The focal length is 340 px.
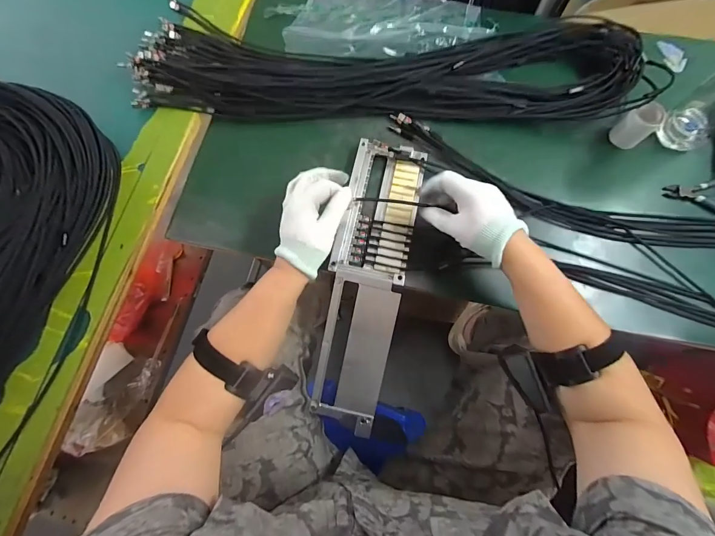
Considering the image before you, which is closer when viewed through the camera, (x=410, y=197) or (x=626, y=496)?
(x=626, y=496)

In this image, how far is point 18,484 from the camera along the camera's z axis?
37.7 centimetres

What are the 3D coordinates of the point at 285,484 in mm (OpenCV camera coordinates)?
(-94, 281, 444)

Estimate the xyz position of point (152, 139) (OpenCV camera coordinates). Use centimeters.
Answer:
(-28.7, -17.9, 47.8)

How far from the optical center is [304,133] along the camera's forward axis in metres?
0.510

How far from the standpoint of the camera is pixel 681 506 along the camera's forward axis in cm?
24.7

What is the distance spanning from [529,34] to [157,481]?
28.44 inches

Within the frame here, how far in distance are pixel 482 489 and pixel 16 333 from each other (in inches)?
23.31

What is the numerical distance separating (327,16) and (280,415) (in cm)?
62.3

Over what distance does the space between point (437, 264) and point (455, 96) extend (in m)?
0.267

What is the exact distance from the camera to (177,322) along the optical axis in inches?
30.75

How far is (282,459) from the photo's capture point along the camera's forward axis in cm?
44.8

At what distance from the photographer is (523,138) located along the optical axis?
0.537m

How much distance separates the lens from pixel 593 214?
469 millimetres

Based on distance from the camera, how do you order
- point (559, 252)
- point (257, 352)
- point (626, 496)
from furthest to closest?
point (559, 252), point (257, 352), point (626, 496)

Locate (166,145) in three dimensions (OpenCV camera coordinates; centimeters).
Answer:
(-26.7, -17.1, 48.0)

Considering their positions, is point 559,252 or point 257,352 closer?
point 257,352

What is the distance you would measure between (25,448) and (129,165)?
36.3 cm

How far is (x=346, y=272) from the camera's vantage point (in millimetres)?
441

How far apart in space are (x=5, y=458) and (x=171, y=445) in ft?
0.724

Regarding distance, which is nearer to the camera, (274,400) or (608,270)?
(274,400)

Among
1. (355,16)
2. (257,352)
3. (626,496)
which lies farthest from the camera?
(355,16)

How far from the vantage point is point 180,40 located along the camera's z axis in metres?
0.526
